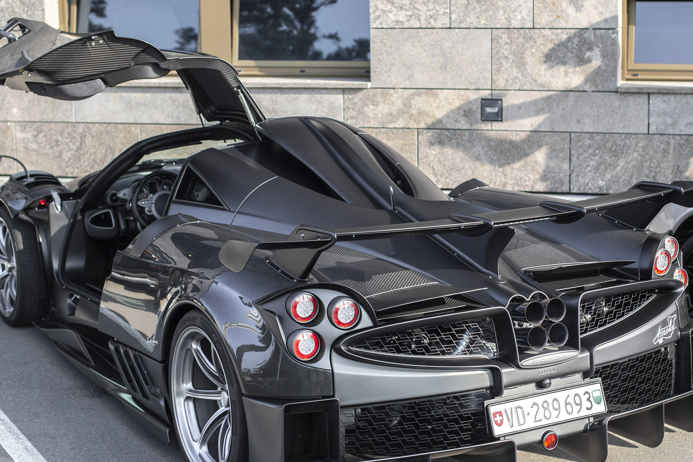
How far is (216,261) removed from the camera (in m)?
3.26

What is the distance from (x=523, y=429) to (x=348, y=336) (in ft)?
2.23

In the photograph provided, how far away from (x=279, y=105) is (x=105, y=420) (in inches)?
265

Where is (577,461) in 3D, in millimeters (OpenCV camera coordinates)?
(935, 933, 3531)

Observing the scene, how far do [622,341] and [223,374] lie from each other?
1437mm

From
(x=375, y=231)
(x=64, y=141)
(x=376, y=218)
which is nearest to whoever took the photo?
(x=375, y=231)

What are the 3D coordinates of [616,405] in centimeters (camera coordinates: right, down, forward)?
(98, 64, 318)

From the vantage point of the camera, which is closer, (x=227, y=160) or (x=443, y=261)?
(x=443, y=261)

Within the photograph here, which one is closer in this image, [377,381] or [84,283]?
[377,381]

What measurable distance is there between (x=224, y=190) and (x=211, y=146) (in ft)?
2.00

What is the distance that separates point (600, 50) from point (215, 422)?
24.3ft

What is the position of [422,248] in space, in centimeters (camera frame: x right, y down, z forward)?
(29, 7, 331)

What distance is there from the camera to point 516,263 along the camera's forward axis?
10.8ft

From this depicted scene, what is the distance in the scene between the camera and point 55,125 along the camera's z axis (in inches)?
429

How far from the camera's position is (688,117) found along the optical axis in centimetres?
927

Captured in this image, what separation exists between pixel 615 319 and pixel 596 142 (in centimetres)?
665

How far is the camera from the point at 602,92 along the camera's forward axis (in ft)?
31.0

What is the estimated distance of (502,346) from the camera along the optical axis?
9.64 feet

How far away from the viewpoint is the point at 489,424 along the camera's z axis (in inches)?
113

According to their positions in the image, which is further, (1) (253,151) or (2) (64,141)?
(2) (64,141)

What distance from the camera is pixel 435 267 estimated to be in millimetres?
3179

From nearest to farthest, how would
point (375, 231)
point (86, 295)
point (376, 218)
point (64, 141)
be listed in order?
point (375, 231)
point (376, 218)
point (86, 295)
point (64, 141)

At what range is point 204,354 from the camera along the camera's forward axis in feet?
10.7
